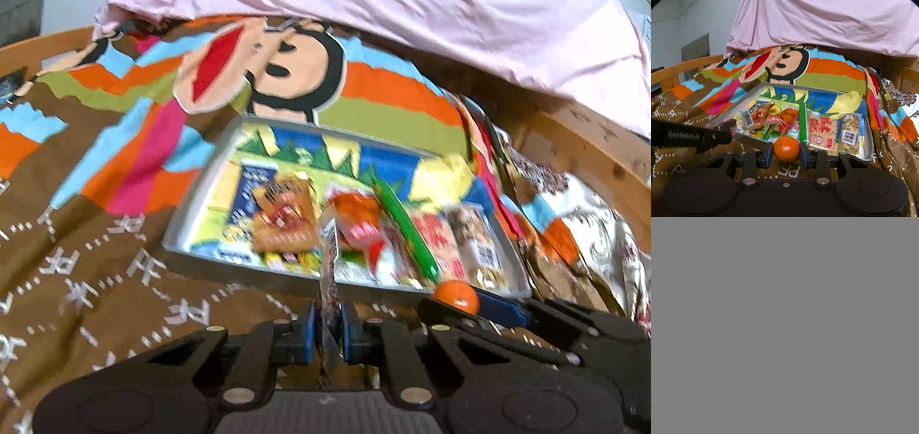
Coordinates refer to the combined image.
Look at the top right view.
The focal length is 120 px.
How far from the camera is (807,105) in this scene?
0.361m

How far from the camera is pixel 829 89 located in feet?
1.316

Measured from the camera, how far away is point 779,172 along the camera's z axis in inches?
7.29

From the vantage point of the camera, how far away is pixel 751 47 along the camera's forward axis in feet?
2.416

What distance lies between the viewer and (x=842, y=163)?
0.075m

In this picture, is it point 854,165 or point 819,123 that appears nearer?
point 854,165

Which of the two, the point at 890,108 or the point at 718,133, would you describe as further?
the point at 890,108

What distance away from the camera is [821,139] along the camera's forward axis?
0.716 feet

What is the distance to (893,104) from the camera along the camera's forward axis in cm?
27.4

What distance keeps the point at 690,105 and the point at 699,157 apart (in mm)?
228

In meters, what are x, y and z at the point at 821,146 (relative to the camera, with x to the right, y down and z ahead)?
(0.060, 0.054, 0.206)

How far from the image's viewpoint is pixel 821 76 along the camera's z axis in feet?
1.418

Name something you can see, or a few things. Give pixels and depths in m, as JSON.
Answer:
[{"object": "mandarin", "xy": [786, 148], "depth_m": 0.124}, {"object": "pink sheet", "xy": [818, 25], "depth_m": 0.505}]

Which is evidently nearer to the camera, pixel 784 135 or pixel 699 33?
pixel 784 135

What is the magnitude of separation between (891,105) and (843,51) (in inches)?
14.36

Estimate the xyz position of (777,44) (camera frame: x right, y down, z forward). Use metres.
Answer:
(-0.054, -0.400, 0.627)

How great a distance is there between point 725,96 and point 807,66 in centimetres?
32.6

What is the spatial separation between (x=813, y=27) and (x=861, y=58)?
302 mm
